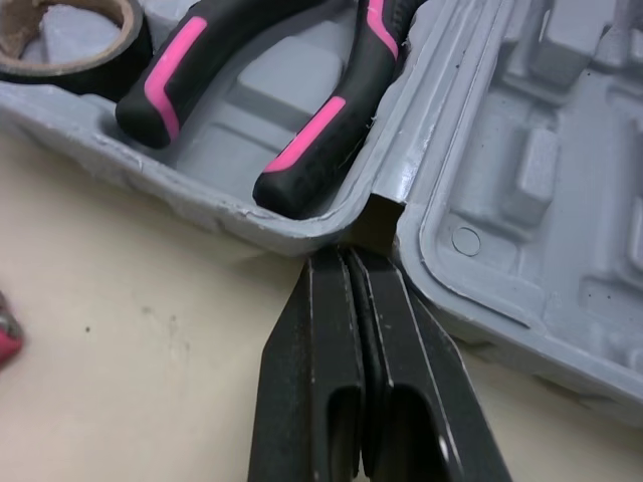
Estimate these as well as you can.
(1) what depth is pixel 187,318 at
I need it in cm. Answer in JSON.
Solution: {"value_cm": 9.3}
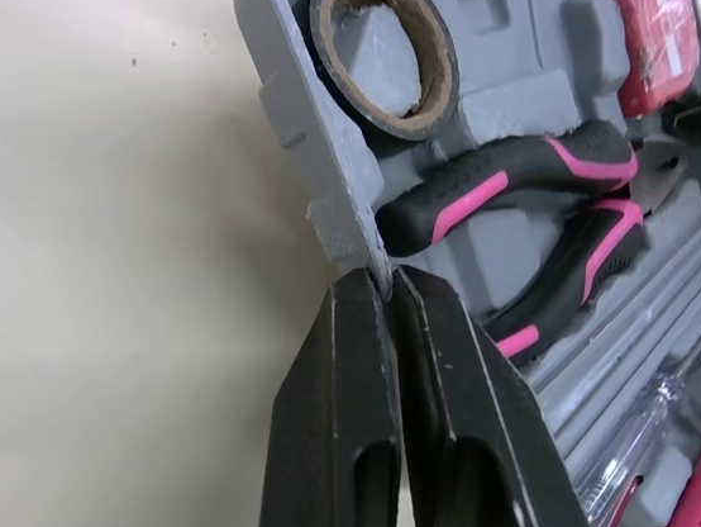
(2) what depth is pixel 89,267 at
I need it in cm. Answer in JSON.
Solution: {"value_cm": 10.3}
